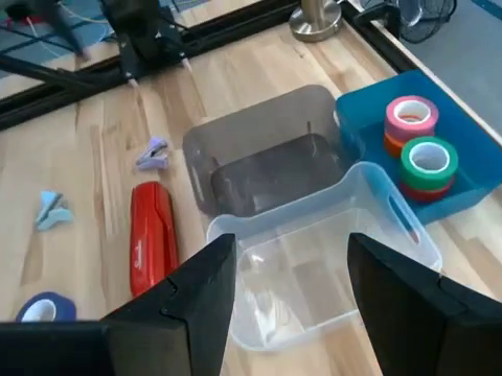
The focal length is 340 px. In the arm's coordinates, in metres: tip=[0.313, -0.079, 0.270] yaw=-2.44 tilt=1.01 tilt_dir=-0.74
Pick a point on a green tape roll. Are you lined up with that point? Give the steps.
Green tape roll: pixel (428, 160)
Spot straight below the gripper: (334, 371)
Gap right in the picture ≈ 0.136 m
Gap up in the picture ≈ 0.209 m
Picture right, in the arm's axes = (cos(yaw), sin(yaw)) = (cos(-2.44), sin(-2.44)) = (-0.764, -0.645)
Picture up, in the arm's axes = (-sin(yaw), cos(yaw)) = (0.645, -0.764)
Move = gap right × picture right + gap up × picture up = 0.136 × (-0.764, -0.645) + 0.209 × (0.645, -0.764) = (0.031, -0.247) m
Target = tip + move = (0.313, -0.079) + (0.031, -0.247) = (0.344, -0.326) m
Length of the move = √(0.031² + (-0.247)²) = 0.249 m
Lined up (within 0.02 m)? 0.249 ≥ 0.02, so no
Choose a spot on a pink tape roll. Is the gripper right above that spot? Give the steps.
Pink tape roll: pixel (412, 113)
Spot straight below the gripper: (334, 371)
Gap right in the picture ≈ 0.136 m
Gap up in the picture ≈ 0.283 m
Picture right, in the arm's axes = (cos(yaw), sin(yaw)) = (cos(-2.44), sin(-2.44)) = (-0.764, -0.645)
Picture up, in the arm's axes = (-sin(yaw), cos(yaw)) = (0.645, -0.764)
Move = gap right × picture right + gap up × picture up = 0.136 × (-0.764, -0.645) + 0.283 × (0.645, -0.764) = (0.079, -0.304) m
Target = tip + move = (0.313, -0.079) + (0.079, -0.304) = (0.392, -0.383) m
Length of the move = √(0.079² + (-0.304)²) = 0.314 m
Lined up (within 0.02 m)? 0.314 ≥ 0.02, so no
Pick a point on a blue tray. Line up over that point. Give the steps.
Blue tray: pixel (468, 157)
Spot straight below the gripper: (334, 371)
Gap right in the picture ≈ 0.187 m
Gap up in the picture ≈ 0.219 m
Picture right, in the arm's axes = (cos(yaw), sin(yaw)) = (cos(-2.44), sin(-2.44)) = (-0.764, -0.645)
Picture up, in the arm's axes = (-sin(yaw), cos(yaw)) = (0.645, -0.764)
Move = gap right × picture right + gap up × picture up = 0.187 × (-0.764, -0.645) + 0.219 × (0.645, -0.764) = (-0.002, -0.288) m
Target = tip + move = (0.313, -0.079) + (-0.002, -0.288) = (0.311, -0.367) m
Length of the move = √((-0.002)² + (-0.288)²) = 0.288 m
Lined up to begin with (within 0.02 m)? 0.288 ≥ 0.02, so no
